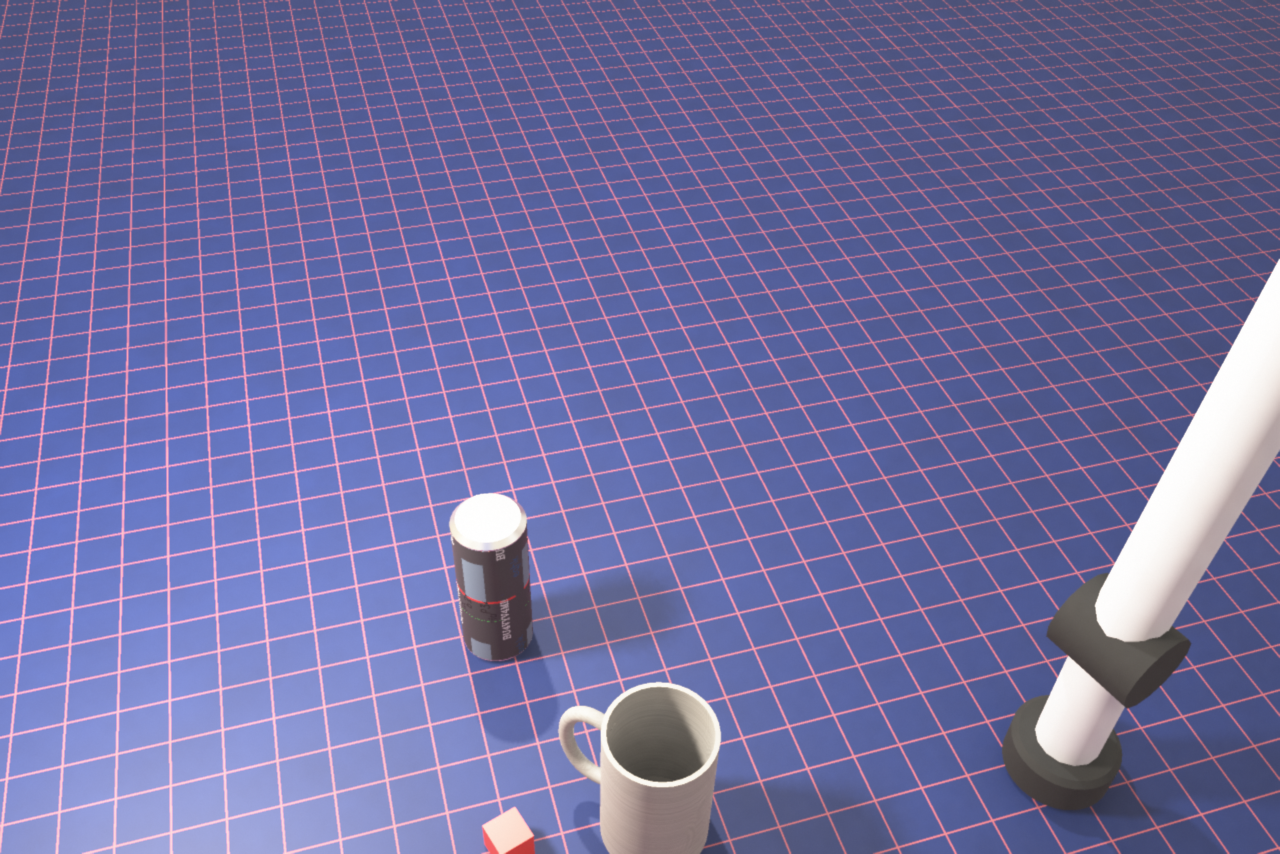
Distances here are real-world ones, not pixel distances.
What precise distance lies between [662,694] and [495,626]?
16.1 cm

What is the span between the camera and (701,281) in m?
1.244

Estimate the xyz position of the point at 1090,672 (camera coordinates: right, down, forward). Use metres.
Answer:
(0.278, 0.152, 0.724)

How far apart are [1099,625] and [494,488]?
0.509m

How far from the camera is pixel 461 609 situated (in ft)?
2.816

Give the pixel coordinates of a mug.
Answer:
(652, 751)

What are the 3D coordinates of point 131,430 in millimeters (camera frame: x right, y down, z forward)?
(-457, 3, 1054)

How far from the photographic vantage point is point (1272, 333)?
570 mm

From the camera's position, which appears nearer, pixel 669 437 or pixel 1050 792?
pixel 1050 792

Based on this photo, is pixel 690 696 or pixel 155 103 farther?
pixel 155 103

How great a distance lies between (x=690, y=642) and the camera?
0.901m

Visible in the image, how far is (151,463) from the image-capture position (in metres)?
1.025

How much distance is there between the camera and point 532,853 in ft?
2.526

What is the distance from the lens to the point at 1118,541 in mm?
989

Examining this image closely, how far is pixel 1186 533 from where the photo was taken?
2.118 feet

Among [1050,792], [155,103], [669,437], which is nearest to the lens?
[1050,792]

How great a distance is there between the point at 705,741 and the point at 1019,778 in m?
0.233

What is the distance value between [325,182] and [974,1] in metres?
1.043
